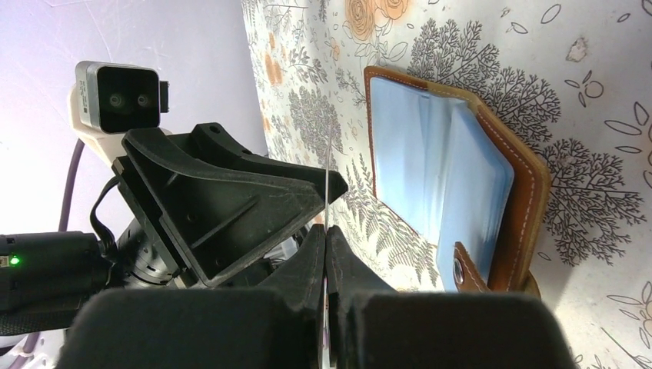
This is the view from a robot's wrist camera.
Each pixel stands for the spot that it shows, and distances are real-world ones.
If I drew a straight line from the spot at pixel (349, 75) to the spot at pixel (433, 87), how long would it be? 0.101 m
If I drew a straight line from the spot at pixel (204, 94) to the spot at pixel (286, 132), how long would it be? 0.217 m
If I drew a straight line from the spot at pixel (614, 71) to the spot at pixel (314, 154), how long would it be? 0.316 m
Depth reading at the spot at pixel (314, 154)? 0.399 m
Check which of the spot at pixel (433, 87) and the spot at pixel (614, 71) is farther from the camera. The spot at pixel (433, 87)
Estimate the camera's range to the spot at pixel (286, 132). 0.495 m
Depth of the spot at pixel (204, 94) from the viewer? 0.606 m
Which one's further back, the spot at pixel (349, 75) or the spot at pixel (297, 118)? The spot at pixel (297, 118)
